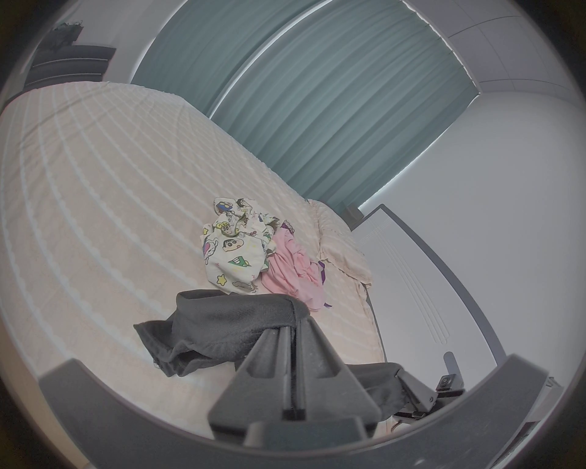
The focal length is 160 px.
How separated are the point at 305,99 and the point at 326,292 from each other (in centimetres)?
155.1

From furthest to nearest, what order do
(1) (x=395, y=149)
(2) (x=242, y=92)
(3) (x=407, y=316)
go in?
(1) (x=395, y=149), (2) (x=242, y=92), (3) (x=407, y=316)

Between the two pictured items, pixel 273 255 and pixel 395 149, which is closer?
pixel 273 255

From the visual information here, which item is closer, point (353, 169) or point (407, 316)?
point (407, 316)

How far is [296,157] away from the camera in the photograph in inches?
57.24

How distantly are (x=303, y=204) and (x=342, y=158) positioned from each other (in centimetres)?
71.5

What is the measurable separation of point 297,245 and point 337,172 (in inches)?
48.24

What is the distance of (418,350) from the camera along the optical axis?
0.43 m

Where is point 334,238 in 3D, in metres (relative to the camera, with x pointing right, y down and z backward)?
(0.225, 0.019, -0.829)

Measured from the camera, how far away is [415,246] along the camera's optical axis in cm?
75.9

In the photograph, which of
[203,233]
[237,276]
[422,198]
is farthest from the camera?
[422,198]

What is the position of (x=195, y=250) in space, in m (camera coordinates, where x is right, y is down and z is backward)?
(-0.219, 0.037, -0.325)

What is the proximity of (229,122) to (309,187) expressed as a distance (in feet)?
3.44

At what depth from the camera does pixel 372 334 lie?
1.989 ft

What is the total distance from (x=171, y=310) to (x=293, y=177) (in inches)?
60.40

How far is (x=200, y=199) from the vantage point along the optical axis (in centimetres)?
43.3

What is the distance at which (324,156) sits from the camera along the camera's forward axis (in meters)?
1.43

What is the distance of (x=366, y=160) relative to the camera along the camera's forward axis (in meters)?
1.40

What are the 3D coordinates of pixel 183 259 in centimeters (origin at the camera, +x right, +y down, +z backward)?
(-22.7, 5.3, -29.0)

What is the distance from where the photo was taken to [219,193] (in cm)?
52.3

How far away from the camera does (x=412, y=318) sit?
0.54 m

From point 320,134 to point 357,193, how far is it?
2.329 feet

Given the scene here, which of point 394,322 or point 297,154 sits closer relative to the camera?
point 394,322
